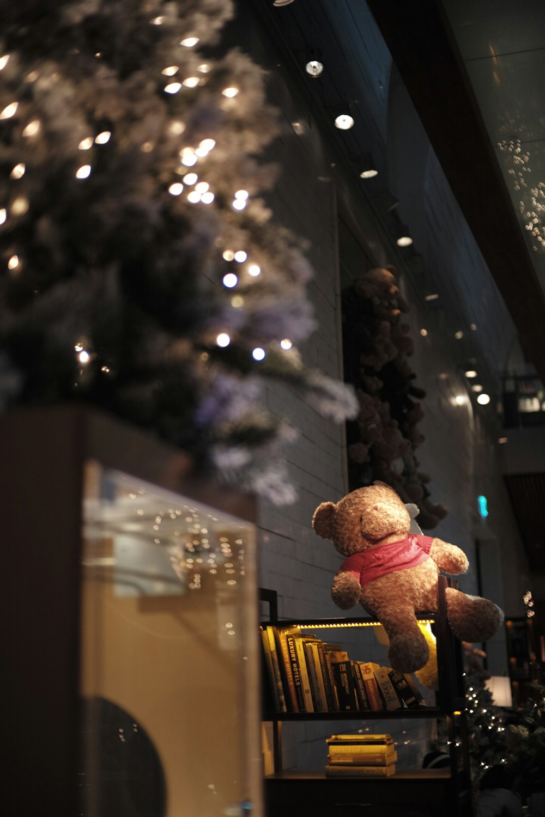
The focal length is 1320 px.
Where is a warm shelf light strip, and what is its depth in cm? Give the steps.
Pixel: (357, 623)
Opposite edges: (293, 625), (434, 620)
Apparent size = √((434 − 293)² + (625 − 620)²) = 141 px
Actual size ≈ 44.4 cm
Distance from the camera = focal length × actual size / apparent size = 1320 × 44.4 / 141 = 415.7 cm
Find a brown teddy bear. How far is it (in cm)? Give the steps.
Pixel: (397, 573)
Opposite edges: (330, 501), (464, 640)
Apparent size = √((464 − 330)² + (640 − 501)²) = 193 px
Actual size ≈ 59.7 cm
Distance from the camera = focal length × actual size / apparent size = 1320 × 59.7 / 193 = 408.3 cm
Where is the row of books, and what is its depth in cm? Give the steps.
Pixel: (328, 676)
Opposite edges: (265, 660), (423, 702)
Apparent size = √((423 − 265)² + (702 − 660)²) = 163 px
Actual size ≈ 50.1 cm
Distance from the camera = focal length × actual size / apparent size = 1320 × 50.1 / 163 = 405.7 cm
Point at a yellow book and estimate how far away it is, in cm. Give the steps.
Pixel: (359, 771)
Opposite edges: (325, 771), (394, 770)
Apparent size = √((394 − 325)² + (771 − 770)²) = 69 px
Actual size ≈ 21.2 cm
Distance from the camera = focal length × actual size / apparent size = 1320 × 21.2 / 69 = 405.6 cm
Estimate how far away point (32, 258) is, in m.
2.41
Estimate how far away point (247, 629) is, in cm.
245.4
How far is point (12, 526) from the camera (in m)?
2.23
